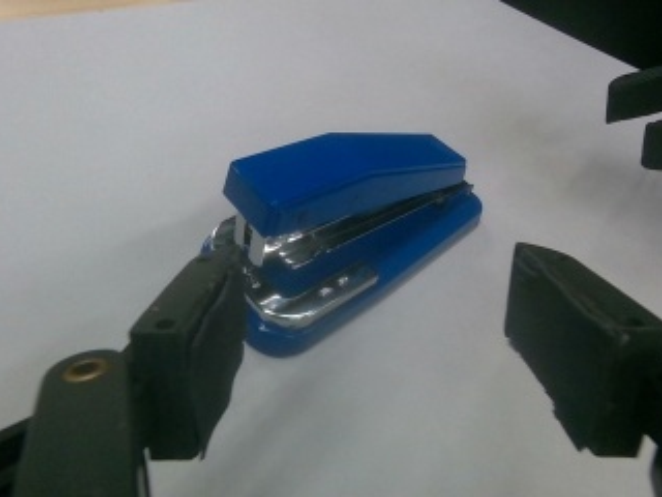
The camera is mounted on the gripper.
From the camera's point of view, which is nearer: pixel (514, 90) or pixel (329, 237)? pixel (329, 237)
From the camera's viewpoint, is pixel (449, 61) closer in than pixel (209, 404)? Write 1 for yes and 0 for no. 0
What's the range from the camera to pixel (656, 208)? Report lengths in m. Leave out the unit. 0.275
Find the real distance, not the image one, between pixel (514, 90) and pixel (460, 278). Report lengths in m. Leave out the unit. 0.216
Range to pixel (460, 278)? Report lengths in m. Leave out the unit. 0.201
Determine whether pixel (464, 150) is located at a distance greater than 0.4 m from the camera. Write 1 for yes and 0 for no. 0
Please estimate how far pixel (329, 237) lies from pixel (209, 404). Report lengths in m. Leave out the unit. 0.096
